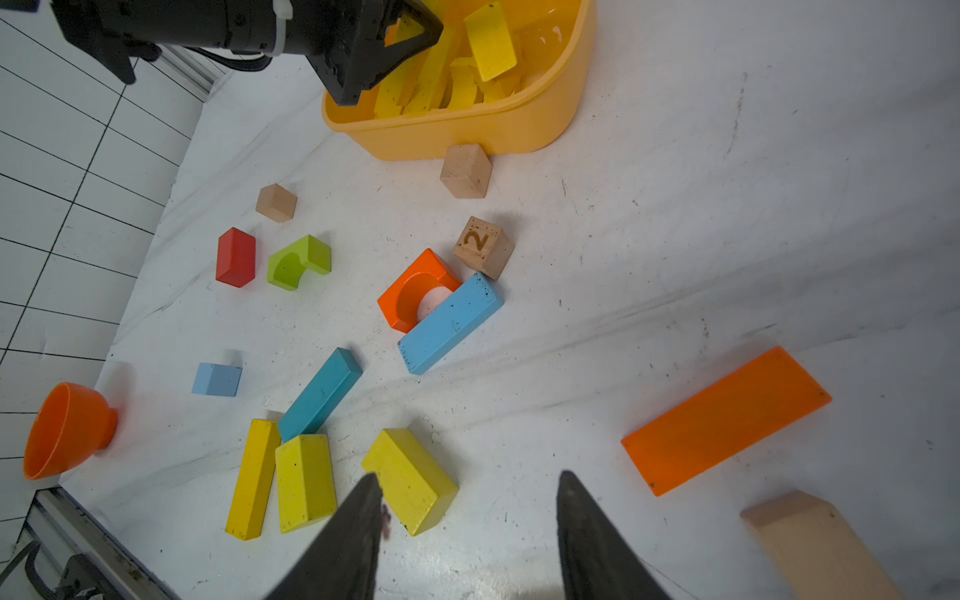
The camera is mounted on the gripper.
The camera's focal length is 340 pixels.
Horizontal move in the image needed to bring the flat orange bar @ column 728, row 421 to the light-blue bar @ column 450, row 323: left.
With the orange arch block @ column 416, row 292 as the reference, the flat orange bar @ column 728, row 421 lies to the right in the picture.
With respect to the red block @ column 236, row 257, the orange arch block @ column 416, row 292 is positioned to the right in the frame.
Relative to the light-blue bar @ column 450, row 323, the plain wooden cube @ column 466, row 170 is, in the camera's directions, 1.2 cm to the right, 11.3 cm up and 1.5 cm forward.
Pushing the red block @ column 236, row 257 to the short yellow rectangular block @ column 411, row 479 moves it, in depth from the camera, closer
